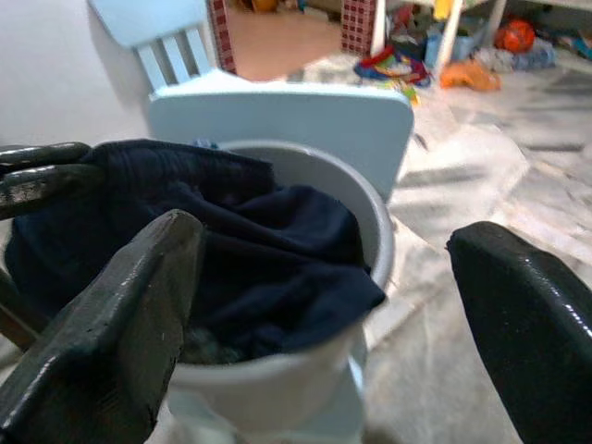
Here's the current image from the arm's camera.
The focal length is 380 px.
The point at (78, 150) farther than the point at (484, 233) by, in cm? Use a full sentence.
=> Behind the point at (484, 233), at a greater camera distance, sits the point at (78, 150), by 19.3 cm.
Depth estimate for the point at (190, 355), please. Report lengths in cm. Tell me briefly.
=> The camera depth at the point at (190, 355) is 34.9 cm.
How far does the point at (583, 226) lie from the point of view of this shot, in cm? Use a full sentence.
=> The point at (583, 226) appears at a camera distance of 111.3 cm.
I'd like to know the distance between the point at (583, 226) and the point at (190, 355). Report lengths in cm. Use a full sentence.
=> The Euclidean distance from the point at (583, 226) to the point at (190, 355) measures 123.9 cm.
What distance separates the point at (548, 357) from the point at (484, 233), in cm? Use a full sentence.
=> From the point at (548, 357) to the point at (484, 233) it is 3.2 cm.
